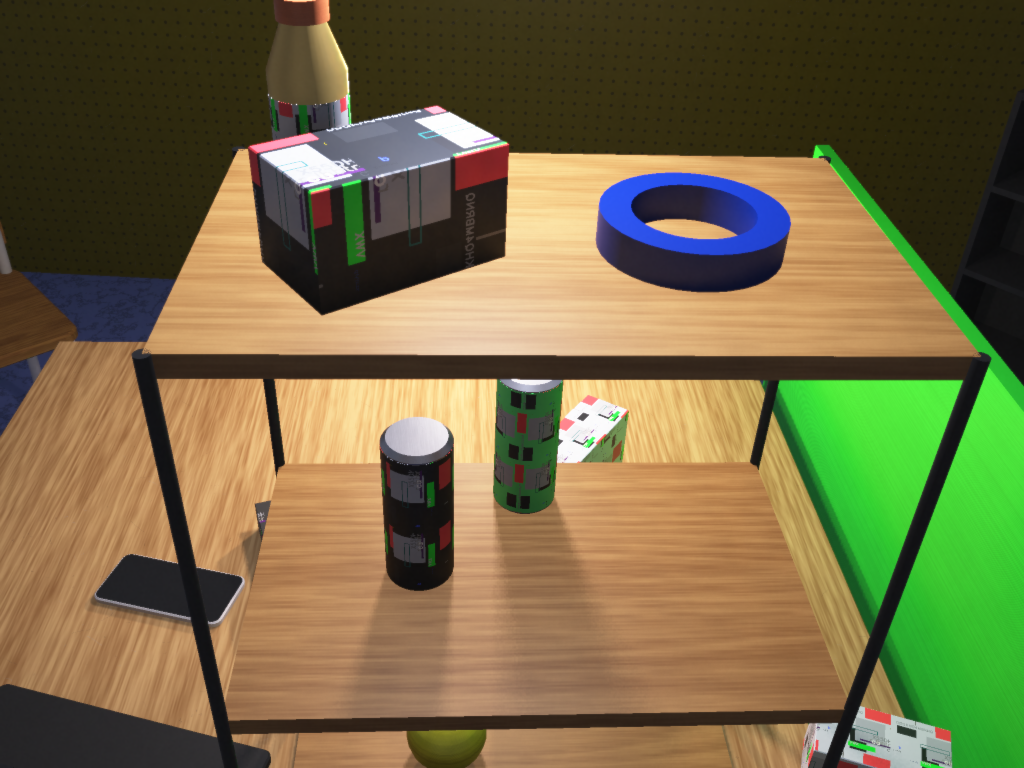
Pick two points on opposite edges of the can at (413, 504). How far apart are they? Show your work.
Actual span ~ 5.1 cm
Edge pixels: (383, 504), (453, 504)
Span in the image = 453 - 383 = 70 px
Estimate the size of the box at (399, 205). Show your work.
Actual span ~ 14.3 cm
Edge pixels: (259, 236), (507, 183)
Span in the image = sqrt((507 - 259)**2 + (236 - 183)**2) = 254 px
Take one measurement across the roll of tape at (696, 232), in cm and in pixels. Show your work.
Actual span ~ 10.9 cm
Edge pixels: (597, 223), (786, 241)
Span in the image = sqrt((786 - 597)**2 + (241 - 223)**2) = 190 px
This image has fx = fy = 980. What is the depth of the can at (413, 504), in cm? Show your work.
Distance from the camera = focal length * actual span / span in the image = 980 * 5.1 / 70 = 71.4 cm
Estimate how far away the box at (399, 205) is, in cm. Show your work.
Distance from the camera = focal length * actual span / span in the image = 980 * 14.3 / 254 = 55.2 cm
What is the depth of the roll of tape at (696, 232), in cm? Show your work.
Distance from the camera = focal length * actual span / span in the image = 980 * 10.9 / 190 = 56.2 cm
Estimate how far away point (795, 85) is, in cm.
301.6
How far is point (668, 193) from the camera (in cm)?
62.6
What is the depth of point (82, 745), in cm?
97.2
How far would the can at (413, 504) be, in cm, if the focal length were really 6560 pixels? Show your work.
Distance from the camera = focal length * actual span / span in the image = 6560 * 5.1 / 70 = 477.9 cm
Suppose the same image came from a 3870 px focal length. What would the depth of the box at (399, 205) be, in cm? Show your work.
Distance from the camera = focal length * actual span / span in the image = 3870 * 14.3 / 254 = 217.9 cm
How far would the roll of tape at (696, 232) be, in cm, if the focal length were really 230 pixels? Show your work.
Distance from the camera = focal length * actual span / span in the image = 230 * 10.9 / 190 = 13.2 cm
